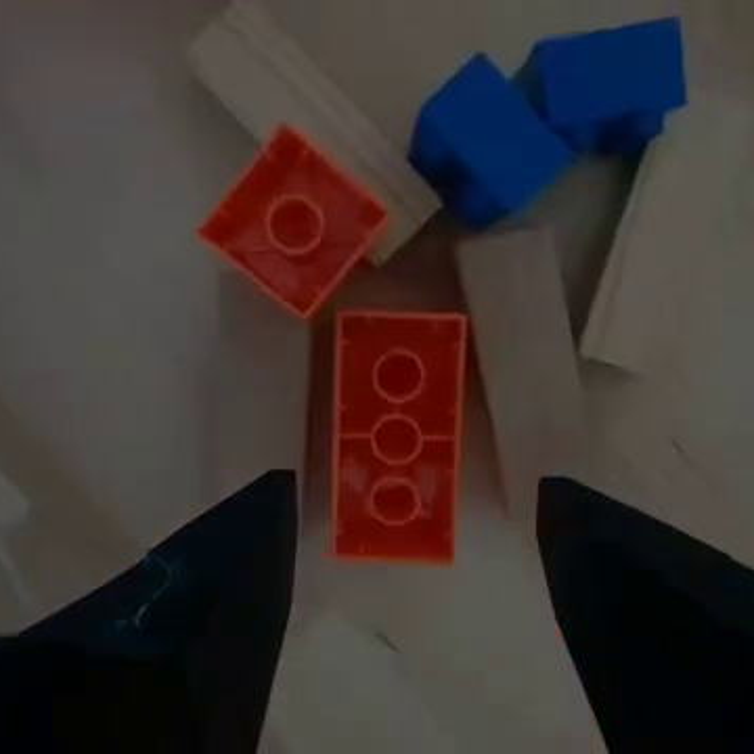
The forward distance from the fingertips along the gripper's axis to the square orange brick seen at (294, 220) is 58 mm.
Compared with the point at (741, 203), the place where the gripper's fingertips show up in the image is lower.
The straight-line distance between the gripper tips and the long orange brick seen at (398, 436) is 62 mm.
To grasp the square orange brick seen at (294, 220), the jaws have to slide left.
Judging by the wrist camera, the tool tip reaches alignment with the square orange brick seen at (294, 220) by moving up.
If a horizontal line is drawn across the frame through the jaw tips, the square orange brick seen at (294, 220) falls above it.
